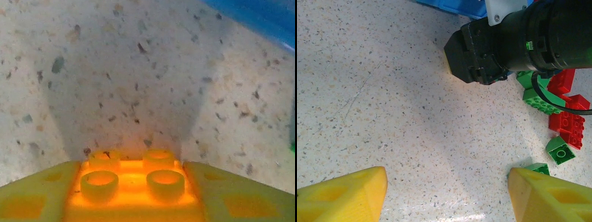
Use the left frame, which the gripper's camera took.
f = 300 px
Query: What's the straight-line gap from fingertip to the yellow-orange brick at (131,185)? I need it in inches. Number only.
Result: 0.7
